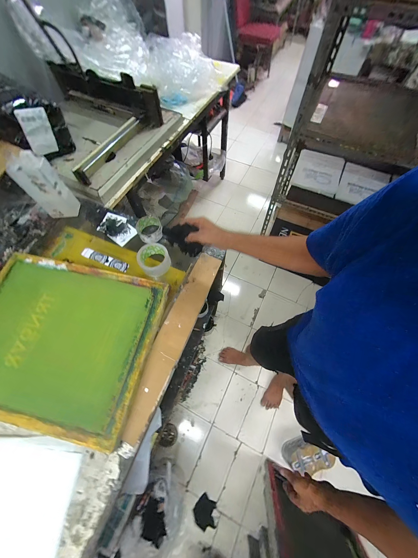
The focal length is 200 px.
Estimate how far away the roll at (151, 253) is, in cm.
65.2
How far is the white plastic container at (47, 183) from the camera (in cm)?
65.8
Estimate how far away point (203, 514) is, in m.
0.989
